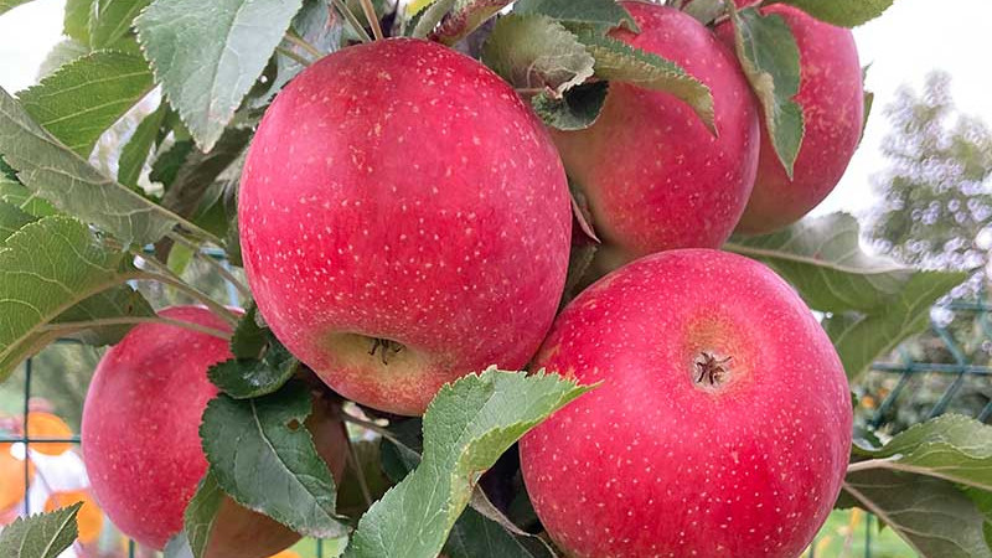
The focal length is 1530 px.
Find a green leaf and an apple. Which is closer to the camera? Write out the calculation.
Green leaf: at (827, 263), depth ≈ 43.7 cm
Apple: at (402, 221), depth ≈ 30.7 cm
Depths: 30.7 < 43.7
Closer to the camera: apple
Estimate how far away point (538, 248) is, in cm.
32.1
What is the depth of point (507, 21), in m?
0.339
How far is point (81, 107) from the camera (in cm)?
36.7
